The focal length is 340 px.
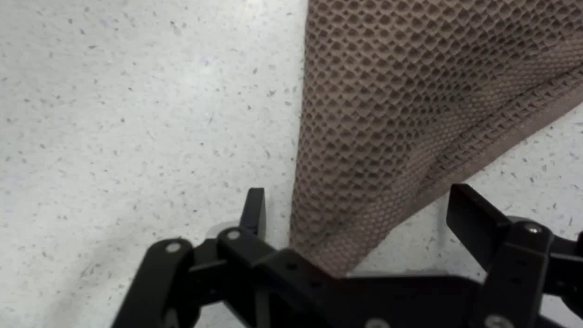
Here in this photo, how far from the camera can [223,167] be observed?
0.176 m

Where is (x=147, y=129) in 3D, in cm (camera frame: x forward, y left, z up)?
(17.5, 7.4, 1.8)

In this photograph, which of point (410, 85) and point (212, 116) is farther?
point (212, 116)

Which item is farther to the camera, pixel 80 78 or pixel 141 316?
pixel 80 78

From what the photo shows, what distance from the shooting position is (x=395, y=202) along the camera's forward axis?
150mm

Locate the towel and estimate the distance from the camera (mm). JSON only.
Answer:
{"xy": [364, 112], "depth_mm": 134}

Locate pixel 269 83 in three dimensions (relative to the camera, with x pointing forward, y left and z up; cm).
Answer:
(16.9, 1.1, 4.0)

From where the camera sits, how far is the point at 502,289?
0.079m

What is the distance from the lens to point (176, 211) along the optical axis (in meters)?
0.181

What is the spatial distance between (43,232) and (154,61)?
112mm

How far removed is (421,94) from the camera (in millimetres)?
137

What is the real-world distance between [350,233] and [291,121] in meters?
0.061

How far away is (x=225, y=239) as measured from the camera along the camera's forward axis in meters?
0.111

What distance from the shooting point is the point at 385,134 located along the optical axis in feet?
0.451

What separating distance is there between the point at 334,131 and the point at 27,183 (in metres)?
0.166

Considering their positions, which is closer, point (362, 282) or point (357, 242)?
point (362, 282)

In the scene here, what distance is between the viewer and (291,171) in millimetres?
175

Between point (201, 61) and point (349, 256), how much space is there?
118 mm
